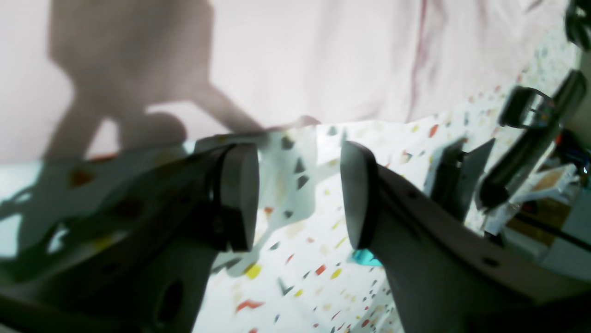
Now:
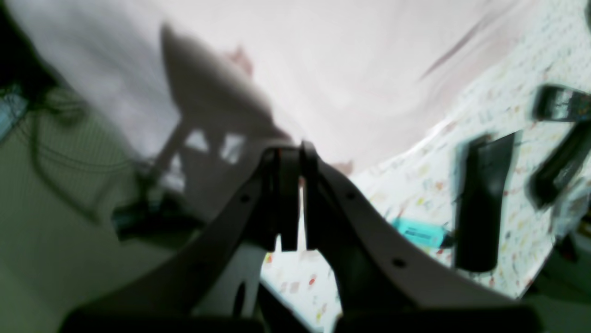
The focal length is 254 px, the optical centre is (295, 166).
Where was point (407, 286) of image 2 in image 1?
on the gripper
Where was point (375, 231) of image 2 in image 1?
on the gripper
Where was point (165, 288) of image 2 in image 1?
on the gripper
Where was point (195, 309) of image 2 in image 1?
on the gripper
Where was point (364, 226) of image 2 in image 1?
on the gripper
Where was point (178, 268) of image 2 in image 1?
on the gripper
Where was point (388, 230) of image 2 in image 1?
on the gripper
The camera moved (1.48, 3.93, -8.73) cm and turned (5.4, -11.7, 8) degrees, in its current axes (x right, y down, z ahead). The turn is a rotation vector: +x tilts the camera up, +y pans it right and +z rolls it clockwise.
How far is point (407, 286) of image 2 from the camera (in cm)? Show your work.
Match in image 1: it moves with the camera, so can't triangulate
Depth ≈ 5.1 cm
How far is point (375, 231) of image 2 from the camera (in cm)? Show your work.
Match in image 1: it moves with the camera, so can't triangulate
Depth ≈ 6.7 cm
